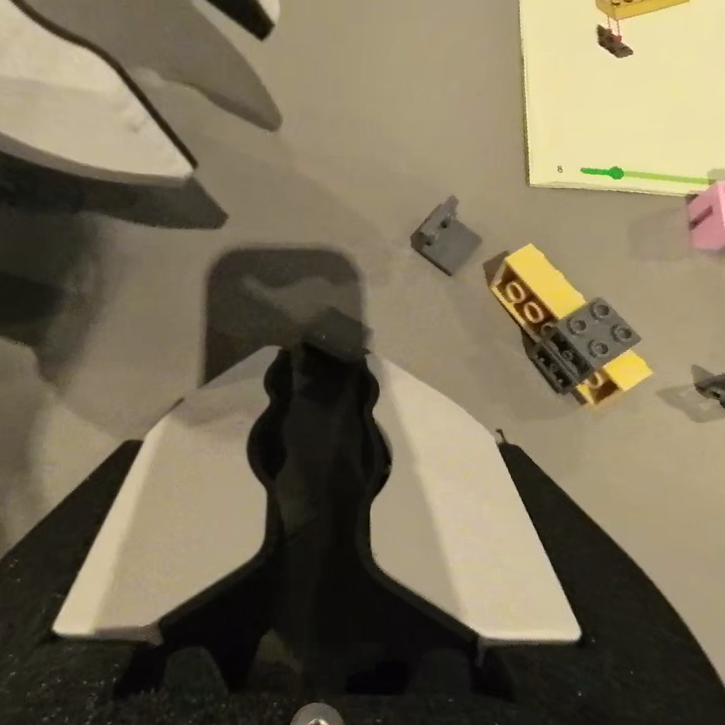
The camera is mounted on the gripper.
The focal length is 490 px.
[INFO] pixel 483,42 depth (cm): 19.0
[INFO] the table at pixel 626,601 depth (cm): 6.8
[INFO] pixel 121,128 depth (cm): 9.0
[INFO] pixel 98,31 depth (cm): 17.4
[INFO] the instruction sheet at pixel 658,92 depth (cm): 18.9
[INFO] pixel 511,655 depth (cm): 6.0
